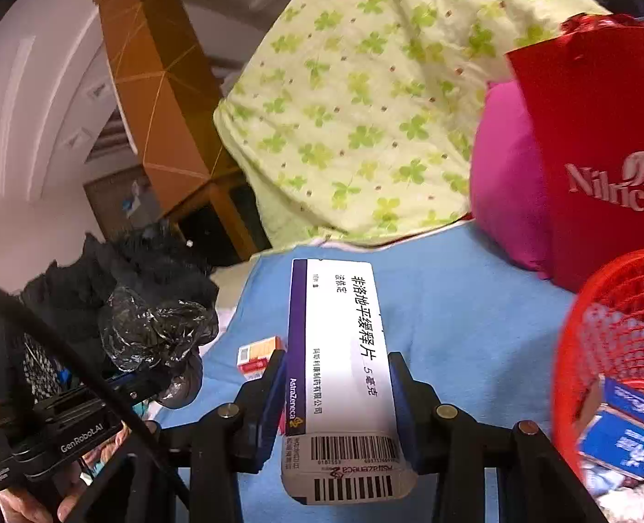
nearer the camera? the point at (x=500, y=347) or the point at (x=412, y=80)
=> point at (x=500, y=347)
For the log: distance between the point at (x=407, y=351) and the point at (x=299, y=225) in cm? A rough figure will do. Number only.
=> 89
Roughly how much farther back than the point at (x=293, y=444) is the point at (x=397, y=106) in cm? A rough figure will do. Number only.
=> 79
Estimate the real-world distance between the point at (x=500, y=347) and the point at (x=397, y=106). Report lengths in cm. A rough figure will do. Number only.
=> 88
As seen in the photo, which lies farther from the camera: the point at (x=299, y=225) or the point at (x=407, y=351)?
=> point at (x=299, y=225)
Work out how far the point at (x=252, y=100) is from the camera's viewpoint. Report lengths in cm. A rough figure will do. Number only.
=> 106
